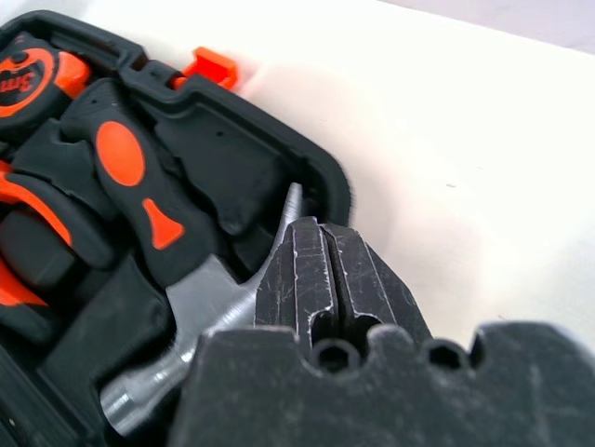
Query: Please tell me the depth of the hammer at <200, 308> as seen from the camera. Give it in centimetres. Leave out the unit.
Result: 13.6
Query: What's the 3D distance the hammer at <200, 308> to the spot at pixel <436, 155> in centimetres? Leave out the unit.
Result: 11.7
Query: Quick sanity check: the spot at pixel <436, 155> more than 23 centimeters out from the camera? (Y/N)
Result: N
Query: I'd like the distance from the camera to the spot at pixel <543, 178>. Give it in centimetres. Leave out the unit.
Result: 15.1
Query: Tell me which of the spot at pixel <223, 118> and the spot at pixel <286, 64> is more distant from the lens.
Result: spot at pixel <286, 64>
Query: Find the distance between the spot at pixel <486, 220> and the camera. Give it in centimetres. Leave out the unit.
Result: 14.9
